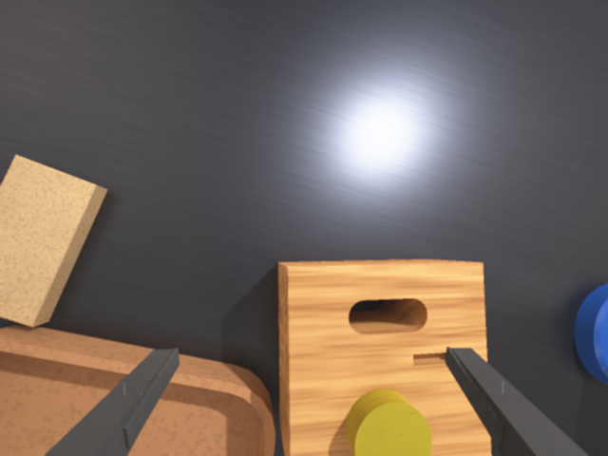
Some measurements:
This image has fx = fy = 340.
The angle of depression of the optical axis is 81°.
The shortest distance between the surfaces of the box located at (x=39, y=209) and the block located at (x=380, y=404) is 0.13 metres.
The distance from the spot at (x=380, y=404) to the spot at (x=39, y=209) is 0.24 metres.
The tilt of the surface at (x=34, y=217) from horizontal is 0°.
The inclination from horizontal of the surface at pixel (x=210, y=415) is 0°.
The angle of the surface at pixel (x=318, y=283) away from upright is 90°.
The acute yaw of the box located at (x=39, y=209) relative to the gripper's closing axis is 69°.
